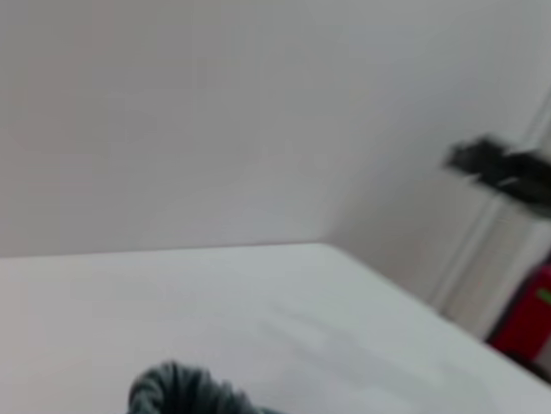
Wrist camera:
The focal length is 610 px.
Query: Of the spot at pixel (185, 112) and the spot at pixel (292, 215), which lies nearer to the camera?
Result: Going with the spot at pixel (185, 112).
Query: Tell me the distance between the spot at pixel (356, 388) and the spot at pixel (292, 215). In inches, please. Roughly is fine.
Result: They're about 9 in apart.
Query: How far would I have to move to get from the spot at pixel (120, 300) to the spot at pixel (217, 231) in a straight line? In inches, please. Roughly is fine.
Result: About 6 in apart.
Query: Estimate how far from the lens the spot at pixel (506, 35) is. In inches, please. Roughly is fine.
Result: Looks like 32 in.
